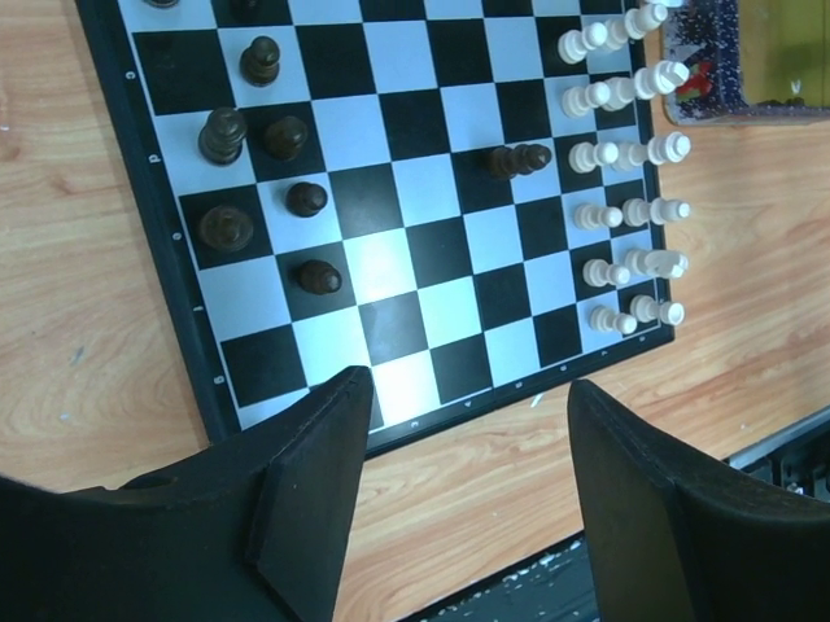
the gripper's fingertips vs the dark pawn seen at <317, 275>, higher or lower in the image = Lower.
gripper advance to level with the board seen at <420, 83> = 18.0 cm.
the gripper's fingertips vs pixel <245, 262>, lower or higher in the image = Lower.
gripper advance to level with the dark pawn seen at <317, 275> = 8.6 cm.
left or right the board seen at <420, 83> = Left.
